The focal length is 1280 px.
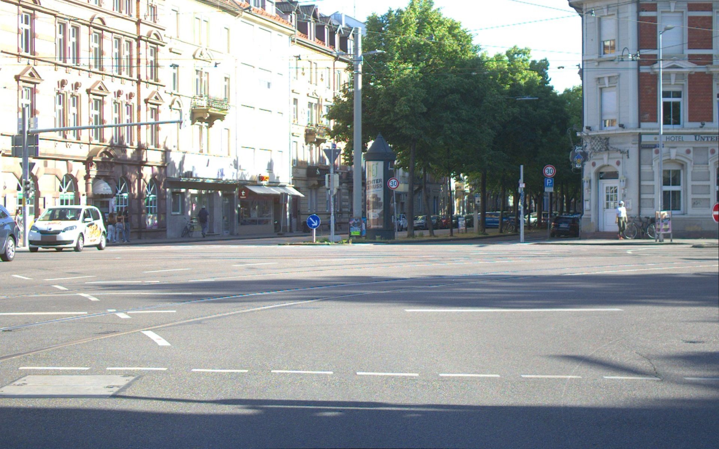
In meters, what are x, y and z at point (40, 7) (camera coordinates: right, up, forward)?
(-15.25, 10.19, 61.86)

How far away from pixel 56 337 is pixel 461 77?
183 feet

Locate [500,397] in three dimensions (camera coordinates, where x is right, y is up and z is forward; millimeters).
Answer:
(1112, -1365, 9930)

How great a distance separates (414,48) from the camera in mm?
68368

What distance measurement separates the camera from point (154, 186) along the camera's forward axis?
7372cm

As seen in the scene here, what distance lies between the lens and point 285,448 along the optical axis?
779 centimetres

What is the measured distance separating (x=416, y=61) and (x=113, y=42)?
16526mm

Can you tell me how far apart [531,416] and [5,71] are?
175 feet

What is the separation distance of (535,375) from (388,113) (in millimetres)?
57443

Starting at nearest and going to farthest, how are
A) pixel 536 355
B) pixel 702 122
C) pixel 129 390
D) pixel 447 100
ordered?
1. pixel 129 390
2. pixel 536 355
3. pixel 702 122
4. pixel 447 100

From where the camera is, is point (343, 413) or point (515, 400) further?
point (515, 400)

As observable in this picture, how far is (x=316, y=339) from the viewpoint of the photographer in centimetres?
1356

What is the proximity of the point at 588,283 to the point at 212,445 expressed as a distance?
15447 millimetres

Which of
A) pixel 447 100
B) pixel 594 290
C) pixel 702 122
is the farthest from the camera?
pixel 447 100

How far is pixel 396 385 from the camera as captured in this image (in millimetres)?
10366

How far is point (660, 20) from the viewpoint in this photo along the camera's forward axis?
57.5 metres

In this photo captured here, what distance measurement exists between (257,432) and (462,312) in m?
8.77

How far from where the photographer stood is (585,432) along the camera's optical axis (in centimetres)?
844

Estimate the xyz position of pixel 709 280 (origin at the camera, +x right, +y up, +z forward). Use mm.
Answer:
(6355, -1085, 23128)

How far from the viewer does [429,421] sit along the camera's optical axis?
28.6ft

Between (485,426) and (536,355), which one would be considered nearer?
(485,426)

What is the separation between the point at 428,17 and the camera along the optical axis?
69848mm

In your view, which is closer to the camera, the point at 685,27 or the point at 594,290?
the point at 594,290
